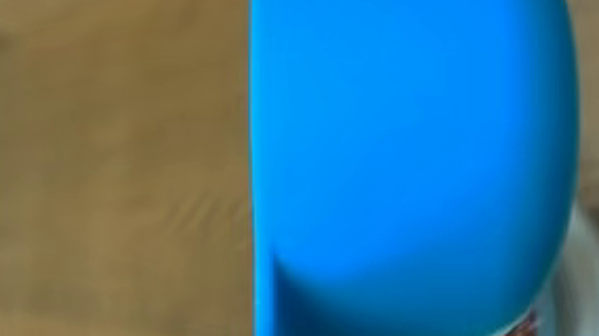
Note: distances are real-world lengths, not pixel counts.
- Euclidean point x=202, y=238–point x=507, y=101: 507 mm
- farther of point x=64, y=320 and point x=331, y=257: point x=64, y=320
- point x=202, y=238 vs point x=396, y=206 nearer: point x=396, y=206
